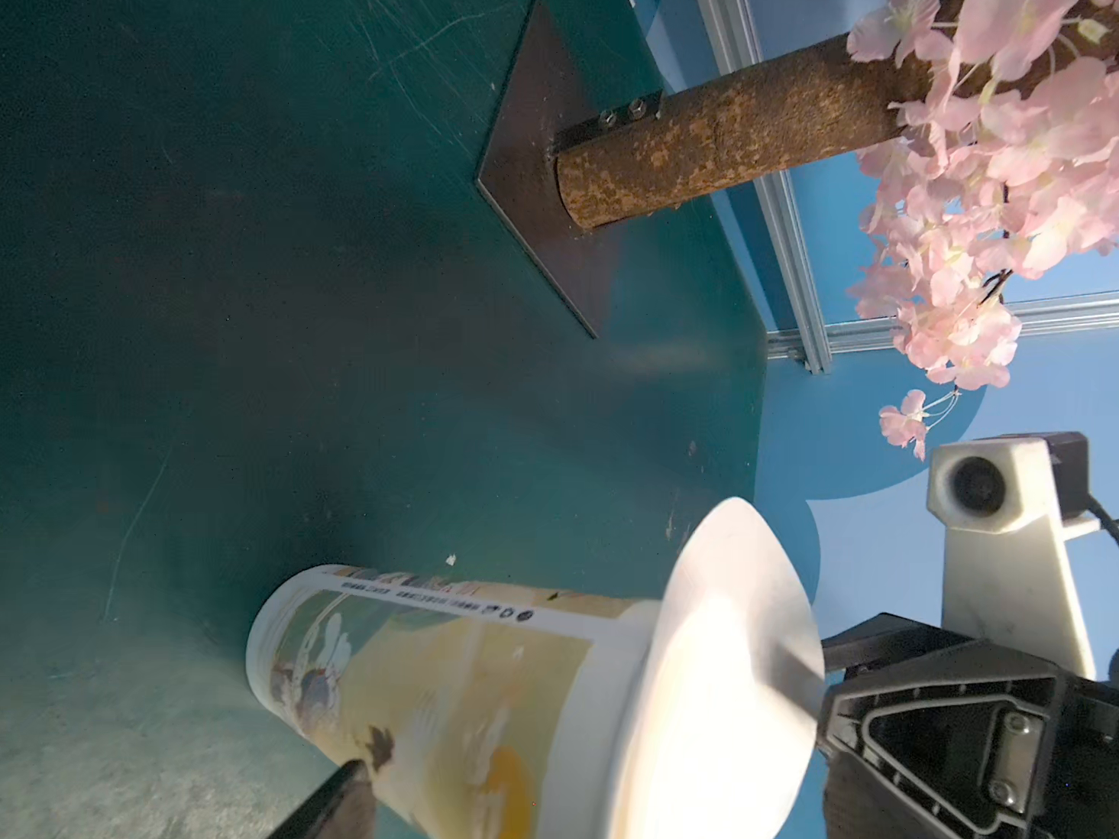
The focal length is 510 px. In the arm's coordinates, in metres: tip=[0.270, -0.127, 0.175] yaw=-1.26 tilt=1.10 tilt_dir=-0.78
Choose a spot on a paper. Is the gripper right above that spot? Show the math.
Paper: pixel (733, 651)
Where the gripper would land: (193, 599)
Offset right in the image ≈ 0.050 m
Offset up in the image ≈ 0.001 m
Image right, in the arm's axes = (cos(yaw), sin(yaw)) = (cos(-1.26), sin(-1.26)) = (0.306, -0.952)
Image up, in the arm's axes = (-sin(yaw), cos(yaw)) = (0.952, 0.306)
Move = offset right * image right + offset up * image up = 0.050 * (0.306, -0.952) + 0.001 * (0.952, 0.306) = (0.016, -0.047) m
New position = tip + move = (0.270, -0.127) + (0.016, -0.047) = (0.286, -0.174) m
Length of the move = sqrt(0.016^2 + (-0.047)^2) = 0.050 m
Lined up (within 0.02 m)? 0.050 >= 0.02, so no
